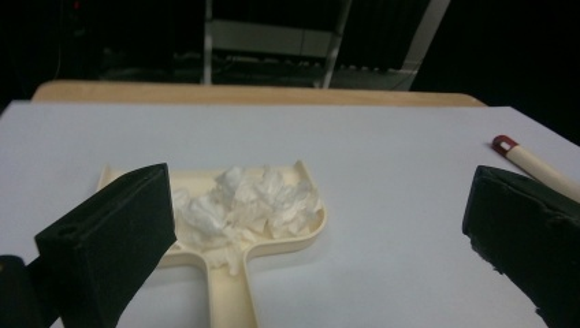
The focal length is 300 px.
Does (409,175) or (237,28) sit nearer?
(409,175)

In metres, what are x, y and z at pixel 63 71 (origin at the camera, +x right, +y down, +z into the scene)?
(-0.932, -0.382, 1.211)

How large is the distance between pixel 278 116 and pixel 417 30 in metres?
2.456

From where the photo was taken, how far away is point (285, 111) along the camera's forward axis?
1.335 feet

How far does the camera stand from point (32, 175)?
0.801ft

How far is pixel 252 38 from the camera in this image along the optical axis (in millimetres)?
1659

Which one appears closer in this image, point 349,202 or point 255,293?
point 255,293

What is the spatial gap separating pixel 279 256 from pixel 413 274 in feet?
0.358

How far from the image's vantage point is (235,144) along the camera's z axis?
0.328 metres

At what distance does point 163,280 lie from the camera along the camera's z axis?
7.65 inches

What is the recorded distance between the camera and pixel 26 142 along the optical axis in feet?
0.890

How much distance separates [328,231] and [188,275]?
11.7 cm

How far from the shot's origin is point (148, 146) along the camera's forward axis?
11.71 inches

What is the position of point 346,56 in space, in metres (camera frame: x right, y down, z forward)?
(0.449, -0.855, 2.352)

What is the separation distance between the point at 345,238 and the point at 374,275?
0.037m

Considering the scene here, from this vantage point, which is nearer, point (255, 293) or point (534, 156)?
point (255, 293)

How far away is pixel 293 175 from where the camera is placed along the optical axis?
30.5cm
